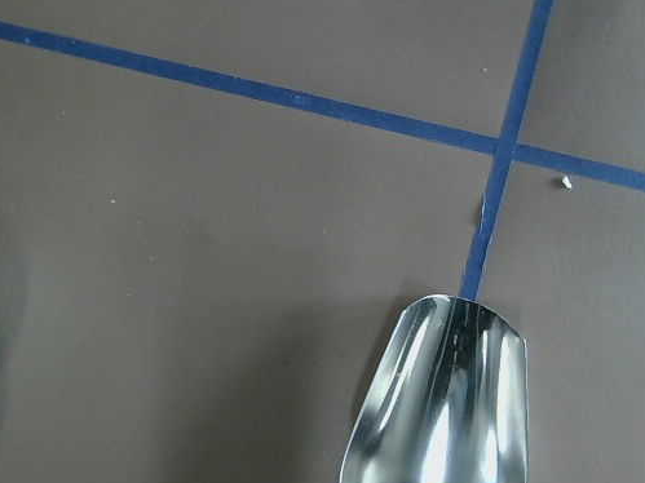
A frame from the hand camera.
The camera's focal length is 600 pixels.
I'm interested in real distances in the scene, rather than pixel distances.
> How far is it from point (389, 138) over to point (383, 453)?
Approximately 17.7 cm.
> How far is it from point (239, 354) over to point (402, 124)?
Approximately 16.4 cm.
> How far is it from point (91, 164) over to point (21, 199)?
Approximately 4.7 cm.
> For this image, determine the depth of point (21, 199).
Somewhere near 36.2 cm.
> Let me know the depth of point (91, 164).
Roughly 35.9 cm from the viewpoint.
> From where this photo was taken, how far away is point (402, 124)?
Somewhere near 34.4 cm.
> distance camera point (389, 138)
Point (389, 138) sits about 34.5 cm away.
